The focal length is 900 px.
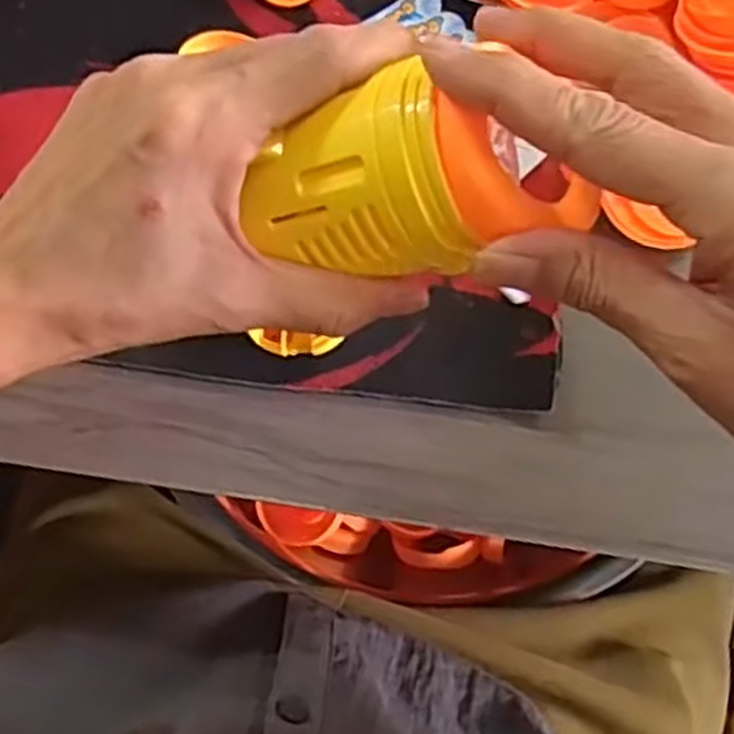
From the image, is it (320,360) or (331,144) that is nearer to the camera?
(331,144)

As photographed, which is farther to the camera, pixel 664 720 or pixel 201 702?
pixel 664 720

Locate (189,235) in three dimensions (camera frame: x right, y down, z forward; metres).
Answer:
(-0.048, -0.036, 0.240)

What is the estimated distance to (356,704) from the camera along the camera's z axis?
0.384m

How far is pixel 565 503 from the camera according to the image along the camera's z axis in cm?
37.3

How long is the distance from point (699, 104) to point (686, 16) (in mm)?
186

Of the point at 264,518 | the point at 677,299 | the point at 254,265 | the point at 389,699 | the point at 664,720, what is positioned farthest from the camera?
the point at 264,518

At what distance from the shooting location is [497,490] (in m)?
0.372

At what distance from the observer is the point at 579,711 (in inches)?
19.10

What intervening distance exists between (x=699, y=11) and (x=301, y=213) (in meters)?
0.224

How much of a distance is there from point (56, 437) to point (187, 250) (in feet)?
0.536

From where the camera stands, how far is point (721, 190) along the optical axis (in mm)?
198

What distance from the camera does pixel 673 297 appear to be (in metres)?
0.219

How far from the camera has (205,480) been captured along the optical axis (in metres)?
0.375

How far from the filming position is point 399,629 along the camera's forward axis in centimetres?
45.8

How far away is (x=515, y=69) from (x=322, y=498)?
0.696 ft

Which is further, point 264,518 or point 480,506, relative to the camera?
point 264,518

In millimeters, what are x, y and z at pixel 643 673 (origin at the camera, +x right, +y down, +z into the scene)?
(149, 165, 505)

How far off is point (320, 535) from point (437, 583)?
0.101 metres

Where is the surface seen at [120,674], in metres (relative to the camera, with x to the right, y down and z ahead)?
(-0.104, 0.129, 0.383)

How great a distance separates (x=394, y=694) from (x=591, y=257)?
10.68 inches

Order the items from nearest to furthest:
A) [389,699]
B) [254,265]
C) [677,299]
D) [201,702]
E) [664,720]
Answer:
[677,299]
[254,265]
[201,702]
[389,699]
[664,720]

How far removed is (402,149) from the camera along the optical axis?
0.228 m
